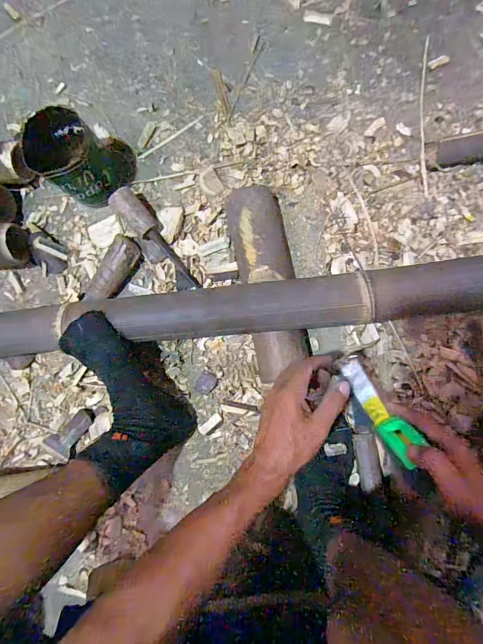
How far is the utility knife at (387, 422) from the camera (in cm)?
42.5
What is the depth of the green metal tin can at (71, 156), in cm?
54.1
